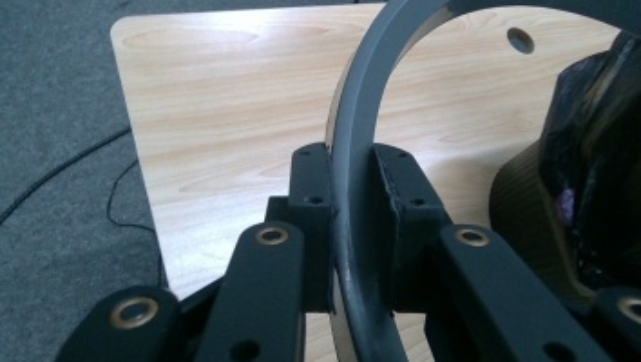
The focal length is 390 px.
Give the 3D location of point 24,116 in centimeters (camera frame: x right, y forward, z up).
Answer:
(-71.5, 94.9, 15.5)

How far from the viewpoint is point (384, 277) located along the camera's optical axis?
0.087 metres

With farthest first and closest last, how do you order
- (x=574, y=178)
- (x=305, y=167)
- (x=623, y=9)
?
(x=574, y=178), (x=623, y=9), (x=305, y=167)

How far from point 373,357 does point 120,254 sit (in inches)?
37.04

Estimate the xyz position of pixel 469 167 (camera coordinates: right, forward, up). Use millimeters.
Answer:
(176, 460, 16)

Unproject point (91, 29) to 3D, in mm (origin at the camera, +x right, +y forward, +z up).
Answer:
(-634, 1090, 419)

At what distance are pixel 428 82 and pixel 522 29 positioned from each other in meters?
0.230

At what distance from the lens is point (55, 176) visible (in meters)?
0.916

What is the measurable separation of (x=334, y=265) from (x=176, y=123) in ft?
1.083

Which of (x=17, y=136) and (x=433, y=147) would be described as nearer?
(x=433, y=147)

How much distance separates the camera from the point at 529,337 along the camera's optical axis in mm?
53

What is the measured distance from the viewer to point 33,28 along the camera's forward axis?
104.4 centimetres

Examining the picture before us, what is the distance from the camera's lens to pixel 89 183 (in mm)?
930

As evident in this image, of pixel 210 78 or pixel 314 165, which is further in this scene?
pixel 210 78

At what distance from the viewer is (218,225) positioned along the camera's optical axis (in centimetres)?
35.1

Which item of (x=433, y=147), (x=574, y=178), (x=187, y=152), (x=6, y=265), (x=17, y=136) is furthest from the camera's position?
(x=17, y=136)

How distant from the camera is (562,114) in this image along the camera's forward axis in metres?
0.335

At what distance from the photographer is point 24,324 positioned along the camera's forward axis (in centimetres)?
79.0

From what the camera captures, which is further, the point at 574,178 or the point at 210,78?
the point at 210,78

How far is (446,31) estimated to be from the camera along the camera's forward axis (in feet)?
1.791

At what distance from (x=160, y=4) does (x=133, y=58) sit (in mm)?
944

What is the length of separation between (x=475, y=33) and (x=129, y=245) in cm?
82.6

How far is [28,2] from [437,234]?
137.5cm
